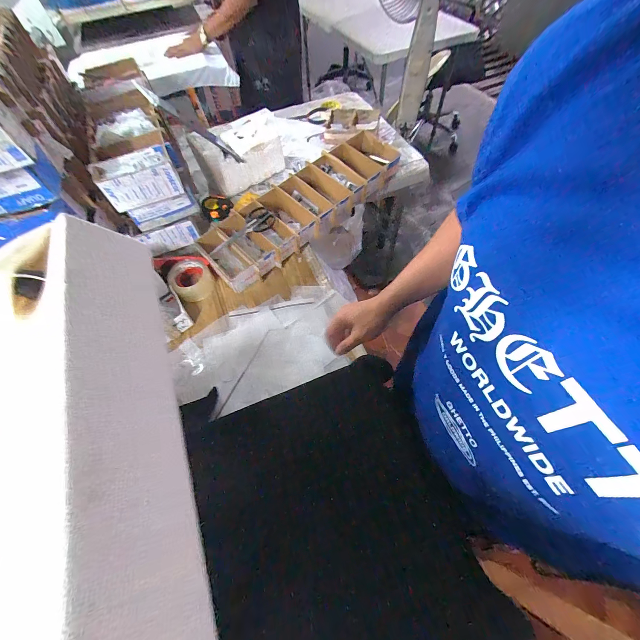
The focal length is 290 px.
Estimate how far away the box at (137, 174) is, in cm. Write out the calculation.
Opposite edges: (100, 190), (174, 168)
Actual span ≈ 17.2 cm
Span in the image = sqrt((174 - 100)^2 + (190 - 168)^2) = 77 px
Distance = focal length * actual span / span in the image = 290 * 17.2 / 77 = 64.8 cm
